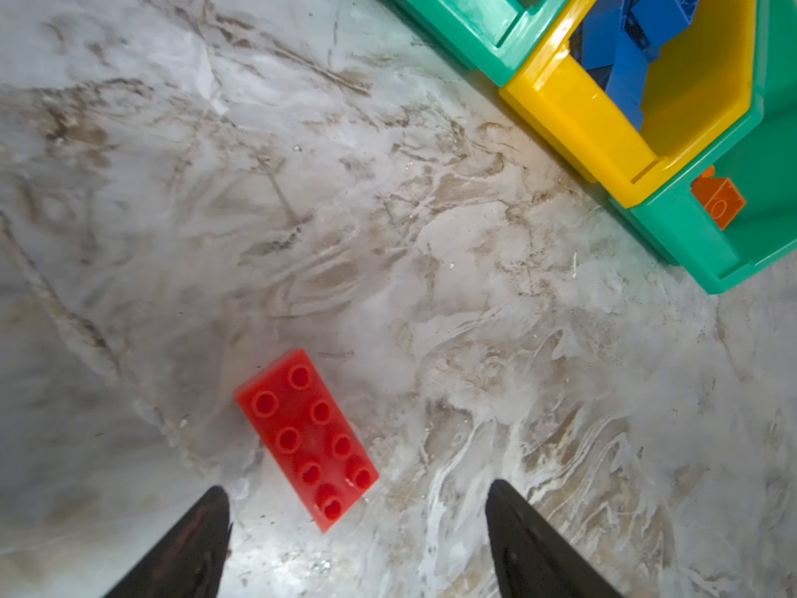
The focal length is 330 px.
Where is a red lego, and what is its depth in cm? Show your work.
Pixel: (285, 399)
Edges: (266, 369), (353, 503)
Apparent size = √((353 - 266)² + (503 - 369)²) = 160 px
Real size ≈ 6.3 cm
Depth = focal length · real size / apparent size = 330 · 6.3 / 160 = 13.0 cm
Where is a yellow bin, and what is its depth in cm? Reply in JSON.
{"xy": [697, 98], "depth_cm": 20.5}
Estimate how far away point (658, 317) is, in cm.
27.8
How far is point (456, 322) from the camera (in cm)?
19.4
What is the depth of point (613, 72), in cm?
21.1
